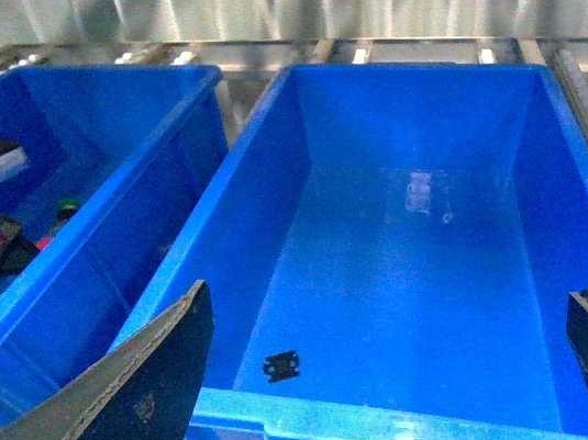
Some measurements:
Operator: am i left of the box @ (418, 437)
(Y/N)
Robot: Y.
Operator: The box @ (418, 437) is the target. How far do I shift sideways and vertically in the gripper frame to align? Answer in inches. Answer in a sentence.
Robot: To center the box @ (418, 437) on the tool axis, the gripper moves 1.0 inches right and 5.8 inches down.
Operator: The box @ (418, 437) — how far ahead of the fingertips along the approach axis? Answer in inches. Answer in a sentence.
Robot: Counting only the direction the gripper points, the box @ (418, 437) is ahead of the jaw tips by 2.3 inches.
